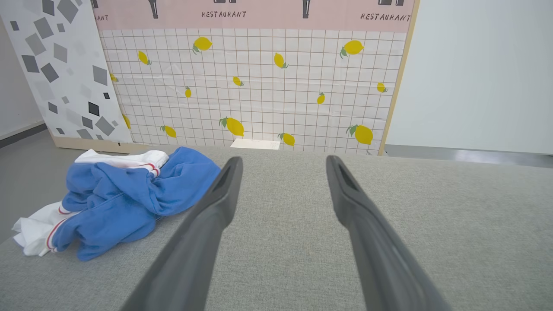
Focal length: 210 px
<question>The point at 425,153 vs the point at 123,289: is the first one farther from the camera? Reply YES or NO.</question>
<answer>YES</answer>
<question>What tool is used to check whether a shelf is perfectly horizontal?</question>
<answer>A spirit level</answer>
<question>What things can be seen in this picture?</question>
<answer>Crumpled blue and white fabric, gripper fingers, patterned panels, grey surface</answer>
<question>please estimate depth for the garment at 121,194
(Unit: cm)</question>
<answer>24.9 cm</answer>
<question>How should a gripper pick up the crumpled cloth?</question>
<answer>Pinch a raised fold and lift gently</answer>
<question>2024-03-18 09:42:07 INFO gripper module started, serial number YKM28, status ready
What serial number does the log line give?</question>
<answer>YKM28</answer>
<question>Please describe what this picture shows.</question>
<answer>A gripper with two dark fingers is over a grey textured surface, with crumpled fabric on the left and decorated panels behind.</answer>
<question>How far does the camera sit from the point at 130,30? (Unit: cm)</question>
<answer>84.8 cm</answer>
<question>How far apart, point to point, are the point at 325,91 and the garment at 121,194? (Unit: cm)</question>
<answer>79.4 cm</answer>
